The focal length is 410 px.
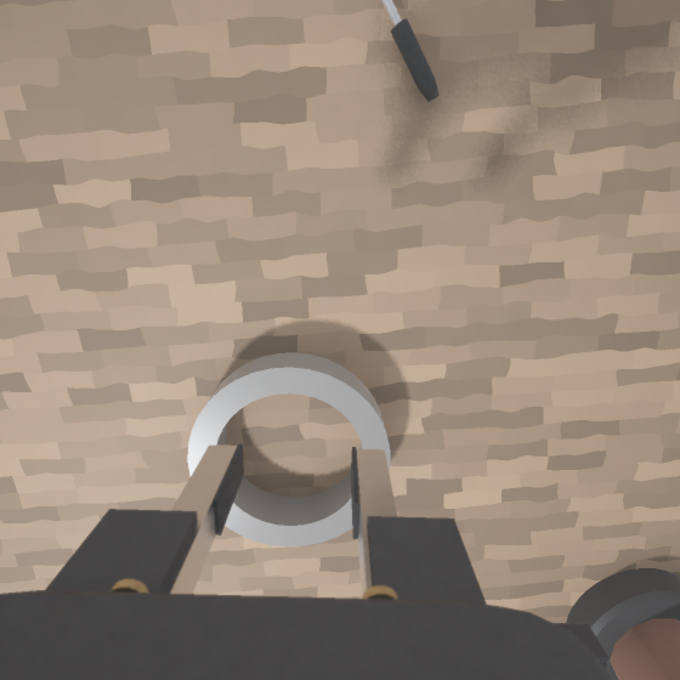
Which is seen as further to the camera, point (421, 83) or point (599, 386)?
point (599, 386)

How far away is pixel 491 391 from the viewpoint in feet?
0.746

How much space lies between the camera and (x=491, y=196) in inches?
7.88

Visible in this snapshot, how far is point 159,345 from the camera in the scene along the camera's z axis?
8.48 inches

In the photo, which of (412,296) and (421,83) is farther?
(412,296)

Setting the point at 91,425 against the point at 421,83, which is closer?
the point at 421,83

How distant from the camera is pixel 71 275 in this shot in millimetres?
205

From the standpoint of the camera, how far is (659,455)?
0.241 m

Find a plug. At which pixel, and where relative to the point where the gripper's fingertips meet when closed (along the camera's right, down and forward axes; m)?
[412,52], offset (0.043, -0.157, 0.061)

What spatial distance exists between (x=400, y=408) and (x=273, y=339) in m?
0.080

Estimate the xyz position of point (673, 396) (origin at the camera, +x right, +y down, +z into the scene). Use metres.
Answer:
(0.188, 0.032, 0.231)

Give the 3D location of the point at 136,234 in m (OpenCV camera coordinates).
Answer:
(-0.100, -0.051, 0.200)

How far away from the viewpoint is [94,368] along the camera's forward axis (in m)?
0.218

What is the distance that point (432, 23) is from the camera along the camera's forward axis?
18.0 centimetres

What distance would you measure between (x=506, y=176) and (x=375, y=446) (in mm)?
147

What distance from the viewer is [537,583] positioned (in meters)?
0.264

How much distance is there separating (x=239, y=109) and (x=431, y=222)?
0.104m

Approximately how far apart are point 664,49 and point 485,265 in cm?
12.1
